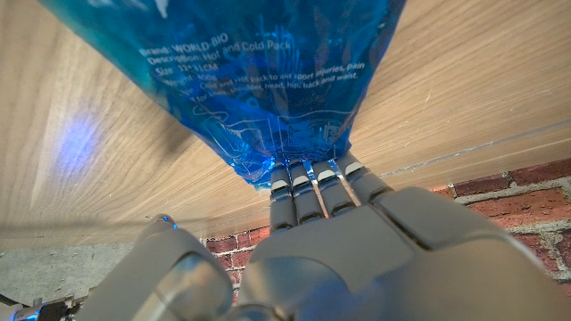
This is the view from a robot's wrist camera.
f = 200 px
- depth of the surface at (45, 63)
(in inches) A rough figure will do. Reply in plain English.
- Along the camera's viewing axis, the surface at (45, 63) is 3 inches out.
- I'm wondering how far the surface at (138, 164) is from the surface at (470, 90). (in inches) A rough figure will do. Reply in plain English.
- As the crow flies, the surface at (470, 90) to the surface at (138, 164) is 8 inches.
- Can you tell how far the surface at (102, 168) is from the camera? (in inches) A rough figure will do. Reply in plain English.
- The surface at (102, 168) is at a depth of 6 inches.
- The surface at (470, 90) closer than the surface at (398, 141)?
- yes
